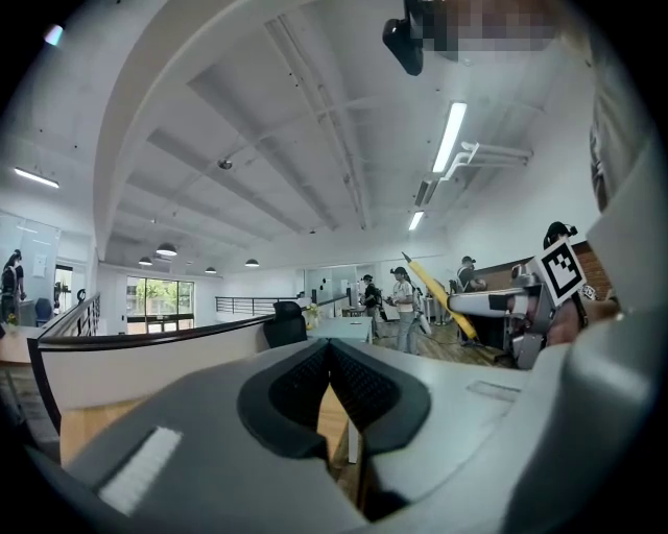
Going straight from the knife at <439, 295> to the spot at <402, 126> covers 2.83 metres.
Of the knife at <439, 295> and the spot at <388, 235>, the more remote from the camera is the spot at <388, 235>.
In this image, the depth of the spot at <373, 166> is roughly 2.76 metres.
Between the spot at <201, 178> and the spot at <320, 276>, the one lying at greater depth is the spot at <320, 276>.
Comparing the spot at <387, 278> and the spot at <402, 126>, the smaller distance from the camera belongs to the spot at <402, 126>.
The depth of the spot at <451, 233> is 4.47 metres.
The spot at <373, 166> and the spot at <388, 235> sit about 3.18 metres from each other.
